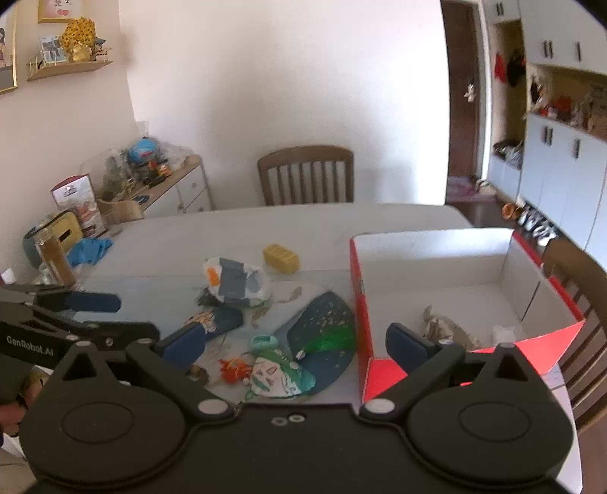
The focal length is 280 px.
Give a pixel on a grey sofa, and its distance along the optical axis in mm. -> Grey sofa not visible.
Estimate how far from the lens the point at (x=342, y=99) is. Roughly is fine. -> 1146 millimetres.
Give me the range from the camera to the yellow block. Roughly is fine. -> 507 millimetres.
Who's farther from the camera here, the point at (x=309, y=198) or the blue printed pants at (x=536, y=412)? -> No blue printed pants in this image.
